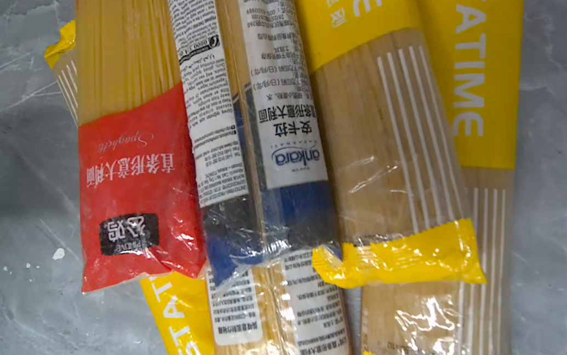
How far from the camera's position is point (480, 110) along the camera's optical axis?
0.656ft

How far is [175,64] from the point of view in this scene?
245 millimetres

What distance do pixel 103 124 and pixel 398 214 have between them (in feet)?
0.622

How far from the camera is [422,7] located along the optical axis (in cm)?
21.1

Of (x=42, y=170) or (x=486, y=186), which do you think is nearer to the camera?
(x=486, y=186)

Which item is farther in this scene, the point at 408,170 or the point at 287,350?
the point at 287,350

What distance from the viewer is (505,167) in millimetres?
202

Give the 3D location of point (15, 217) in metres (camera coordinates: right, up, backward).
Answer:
(-0.244, -0.033, -0.331)

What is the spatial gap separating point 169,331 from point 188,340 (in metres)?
0.016

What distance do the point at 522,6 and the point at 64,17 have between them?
34.9 cm

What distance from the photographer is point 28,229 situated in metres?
0.327

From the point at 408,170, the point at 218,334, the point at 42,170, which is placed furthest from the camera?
the point at 42,170

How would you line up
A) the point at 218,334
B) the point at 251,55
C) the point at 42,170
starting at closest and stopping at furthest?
1. the point at 251,55
2. the point at 218,334
3. the point at 42,170

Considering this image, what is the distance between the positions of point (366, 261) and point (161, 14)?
0.201m

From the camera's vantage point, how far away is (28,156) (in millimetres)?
330

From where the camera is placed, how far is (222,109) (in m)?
0.208

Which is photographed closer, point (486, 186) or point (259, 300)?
point (486, 186)

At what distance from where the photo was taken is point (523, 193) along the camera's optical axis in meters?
0.220

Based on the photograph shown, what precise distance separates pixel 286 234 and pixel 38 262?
0.842 ft

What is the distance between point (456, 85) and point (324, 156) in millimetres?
80

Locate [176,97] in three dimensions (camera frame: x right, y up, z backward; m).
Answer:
(-0.069, 0.049, -0.239)

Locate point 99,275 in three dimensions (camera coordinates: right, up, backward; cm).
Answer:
(-11.4, -5.7, -22.8)

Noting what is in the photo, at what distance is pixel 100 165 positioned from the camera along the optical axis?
0.760 ft
